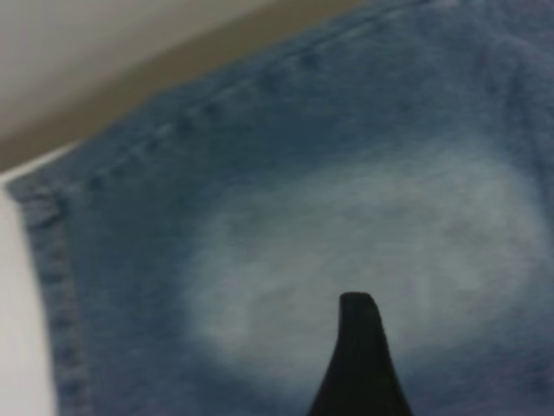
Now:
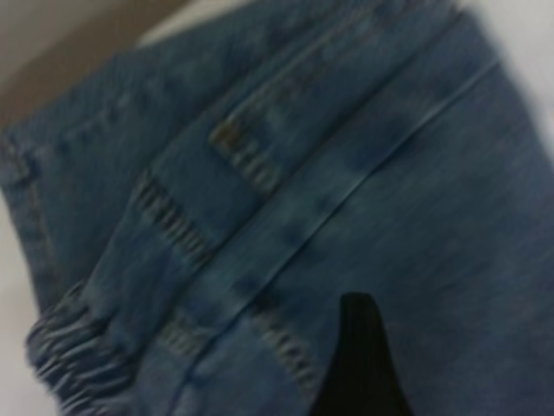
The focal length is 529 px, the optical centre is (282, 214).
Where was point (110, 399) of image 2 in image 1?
out of view
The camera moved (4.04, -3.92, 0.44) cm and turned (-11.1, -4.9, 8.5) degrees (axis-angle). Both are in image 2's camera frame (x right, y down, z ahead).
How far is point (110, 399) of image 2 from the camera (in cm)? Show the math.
In image 1: out of view, so can't triangulate
Depth by eye ≈ 26.9 cm
